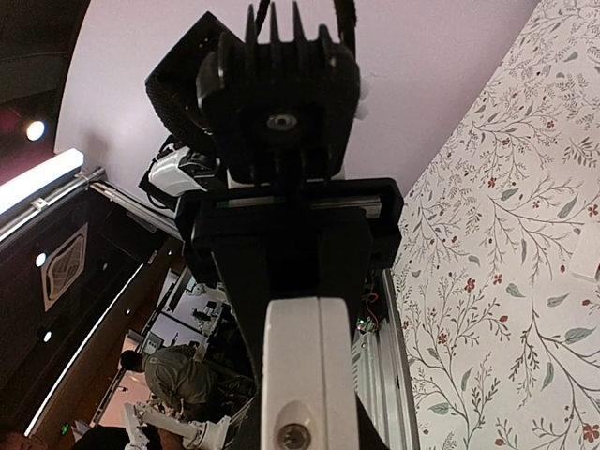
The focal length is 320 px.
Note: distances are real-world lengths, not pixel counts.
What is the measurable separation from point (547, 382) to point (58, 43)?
131.18 inches

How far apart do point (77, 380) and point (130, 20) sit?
4782 mm

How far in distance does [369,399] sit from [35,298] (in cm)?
436.6

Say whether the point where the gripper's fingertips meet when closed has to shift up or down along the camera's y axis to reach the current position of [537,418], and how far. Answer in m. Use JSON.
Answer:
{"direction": "down", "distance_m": 0.115}

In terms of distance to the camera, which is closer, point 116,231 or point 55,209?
point 55,209

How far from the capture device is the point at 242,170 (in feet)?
0.306

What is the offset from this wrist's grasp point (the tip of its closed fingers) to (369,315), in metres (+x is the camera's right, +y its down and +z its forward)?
(0.120, 0.109, 0.451)

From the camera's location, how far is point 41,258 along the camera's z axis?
2.831 m

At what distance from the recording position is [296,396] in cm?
6.3

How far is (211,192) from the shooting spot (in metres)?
0.138

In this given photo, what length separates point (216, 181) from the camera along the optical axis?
232mm

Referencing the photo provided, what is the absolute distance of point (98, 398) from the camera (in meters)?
3.428

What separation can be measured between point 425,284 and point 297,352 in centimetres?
44.3

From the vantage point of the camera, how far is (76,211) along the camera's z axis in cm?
324.1

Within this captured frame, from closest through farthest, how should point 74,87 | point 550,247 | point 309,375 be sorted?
point 309,375 → point 550,247 → point 74,87

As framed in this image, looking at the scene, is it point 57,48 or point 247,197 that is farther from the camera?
point 57,48

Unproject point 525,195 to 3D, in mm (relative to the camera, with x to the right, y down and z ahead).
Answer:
(286, -37, 339)

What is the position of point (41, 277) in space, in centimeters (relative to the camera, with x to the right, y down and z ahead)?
(-309.0, 64.0, 290.4)

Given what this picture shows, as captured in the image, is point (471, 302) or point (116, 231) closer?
point (471, 302)

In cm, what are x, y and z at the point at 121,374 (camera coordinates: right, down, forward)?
(-202.0, 168.7, 293.1)

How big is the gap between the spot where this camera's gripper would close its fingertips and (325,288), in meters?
0.036

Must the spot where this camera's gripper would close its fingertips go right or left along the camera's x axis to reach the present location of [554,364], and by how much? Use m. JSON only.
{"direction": "right", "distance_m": 0.223}

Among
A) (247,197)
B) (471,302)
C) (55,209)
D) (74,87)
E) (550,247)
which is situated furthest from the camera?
(74,87)

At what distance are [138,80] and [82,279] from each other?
4.251 meters

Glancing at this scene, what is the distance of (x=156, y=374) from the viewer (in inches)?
91.26

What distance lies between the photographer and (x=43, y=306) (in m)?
3.051

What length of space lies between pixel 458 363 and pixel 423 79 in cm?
55.9
